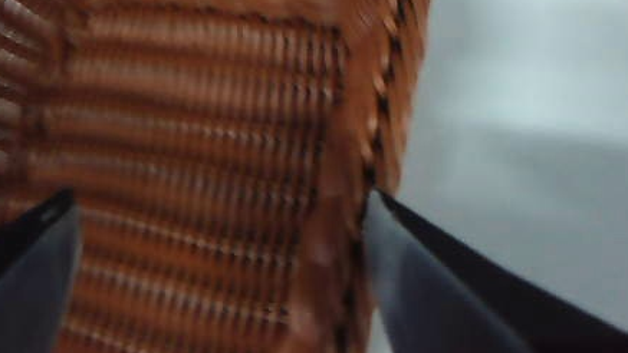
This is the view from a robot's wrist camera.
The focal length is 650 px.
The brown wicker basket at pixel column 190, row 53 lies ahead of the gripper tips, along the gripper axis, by 158 mm.
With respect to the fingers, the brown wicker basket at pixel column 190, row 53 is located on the left.
